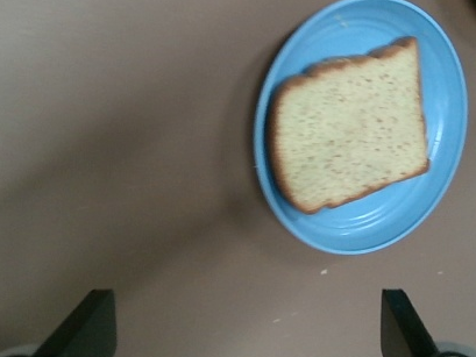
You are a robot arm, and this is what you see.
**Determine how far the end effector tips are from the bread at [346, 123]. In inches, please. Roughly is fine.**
approx. 7 inches

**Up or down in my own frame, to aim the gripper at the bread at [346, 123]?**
up

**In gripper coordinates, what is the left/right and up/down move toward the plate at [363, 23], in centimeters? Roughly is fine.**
8 centimeters to the right, then 13 centimeters up

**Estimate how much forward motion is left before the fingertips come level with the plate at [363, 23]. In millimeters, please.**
approx. 193 millimeters

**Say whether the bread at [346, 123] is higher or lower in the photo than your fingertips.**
higher

